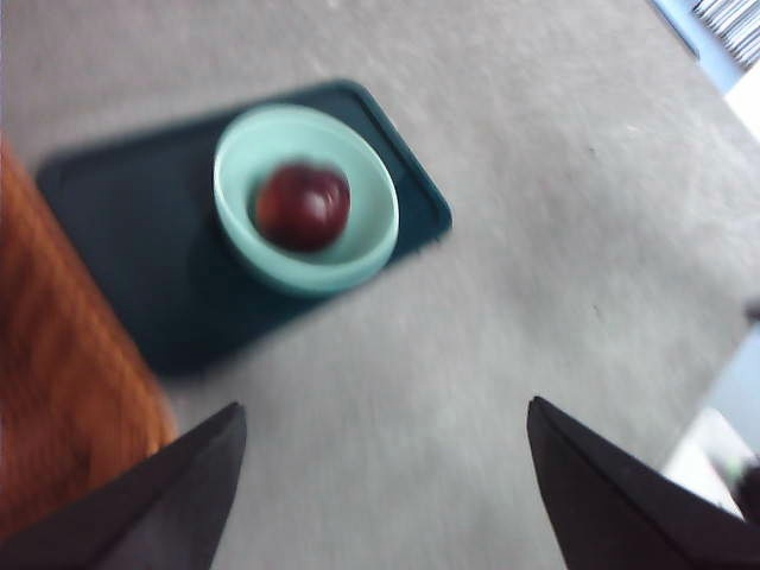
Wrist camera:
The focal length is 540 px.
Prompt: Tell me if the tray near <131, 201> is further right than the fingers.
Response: Nope.

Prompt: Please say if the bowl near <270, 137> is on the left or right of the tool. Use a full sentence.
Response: In this image, the bowl near <270, 137> sits on the gripper's left.

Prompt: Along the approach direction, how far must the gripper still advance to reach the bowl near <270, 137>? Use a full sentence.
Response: Depth-wise, along the approach, the bowl near <270, 137> lies in front of the fingers by 10.9 inches.

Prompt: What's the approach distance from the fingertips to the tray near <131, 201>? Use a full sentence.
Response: The approach depth from the fingertips to the tray near <131, 201> is about 9.6 inches.

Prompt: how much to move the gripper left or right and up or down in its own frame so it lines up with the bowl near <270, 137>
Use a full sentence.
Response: The alignment correction needed for the bowl near <270, 137> in the gripper frame is 3.2 inches to the left and 1.5 inches up.

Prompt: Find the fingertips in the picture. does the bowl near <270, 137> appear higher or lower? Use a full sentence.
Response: The bowl near <270, 137> is higher in the picture.

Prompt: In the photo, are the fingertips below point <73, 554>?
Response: Nope.

